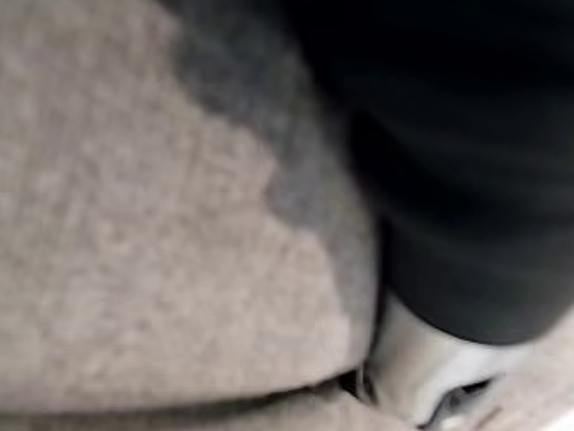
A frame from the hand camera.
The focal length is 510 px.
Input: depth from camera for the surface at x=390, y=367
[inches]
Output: 3.1 in
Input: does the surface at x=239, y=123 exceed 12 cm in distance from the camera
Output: no
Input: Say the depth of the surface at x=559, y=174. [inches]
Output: 2.2 in
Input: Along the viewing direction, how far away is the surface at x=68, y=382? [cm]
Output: 6.1 cm
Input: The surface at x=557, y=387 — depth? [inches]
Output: 3.2 in
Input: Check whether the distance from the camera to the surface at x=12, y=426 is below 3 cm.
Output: no
